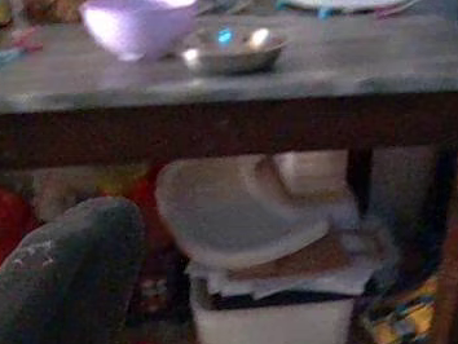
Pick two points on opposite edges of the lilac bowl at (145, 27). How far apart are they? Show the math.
Real size: about 12.8 cm
Endpoints: (86, 27), (193, 27)
Apparent size = 193 - 86 = 107 px
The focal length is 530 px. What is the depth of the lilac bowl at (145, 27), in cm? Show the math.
Depth = focal length * real size / apparent size = 530 * 12.8 / 107 = 63.4 cm
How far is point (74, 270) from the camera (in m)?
0.072
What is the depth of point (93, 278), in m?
0.077
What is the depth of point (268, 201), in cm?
113.0
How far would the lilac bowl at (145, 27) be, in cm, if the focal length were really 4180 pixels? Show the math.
Depth = focal length * real size / apparent size = 4180 * 12.8 / 107 = 500.0 cm
